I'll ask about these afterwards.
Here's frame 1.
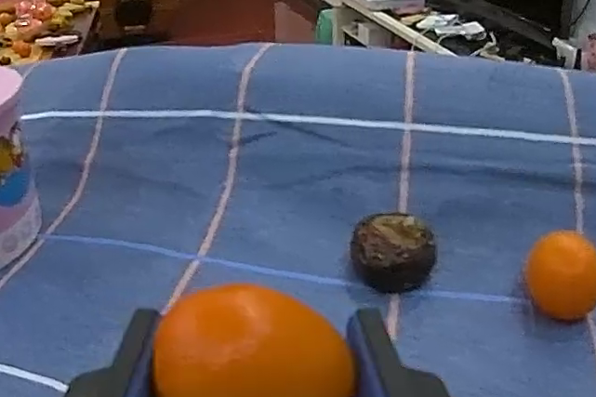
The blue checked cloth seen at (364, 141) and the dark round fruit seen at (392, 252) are 0.072 m apart.
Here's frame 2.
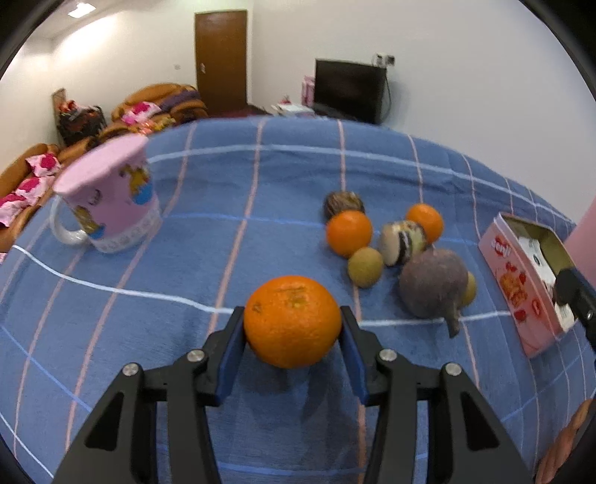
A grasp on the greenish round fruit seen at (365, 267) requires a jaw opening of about 0.027 m.
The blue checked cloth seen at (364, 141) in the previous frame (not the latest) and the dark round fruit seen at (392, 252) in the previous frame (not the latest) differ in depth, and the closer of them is the dark round fruit.
